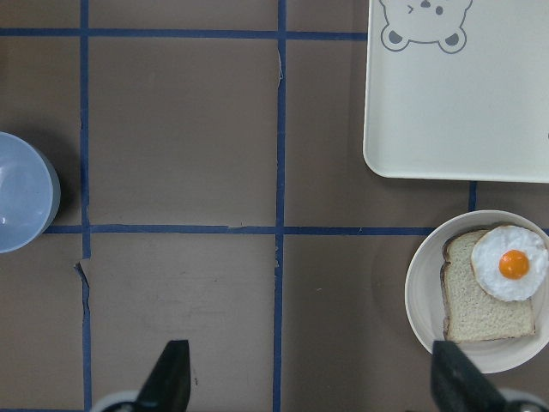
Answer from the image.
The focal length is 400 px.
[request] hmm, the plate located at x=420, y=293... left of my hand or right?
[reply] right
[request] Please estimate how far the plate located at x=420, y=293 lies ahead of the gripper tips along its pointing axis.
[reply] Close to 12.9 in.
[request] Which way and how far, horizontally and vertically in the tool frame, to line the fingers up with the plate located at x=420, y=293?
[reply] The gripper should go 6.4 in right and 3.4 in down.
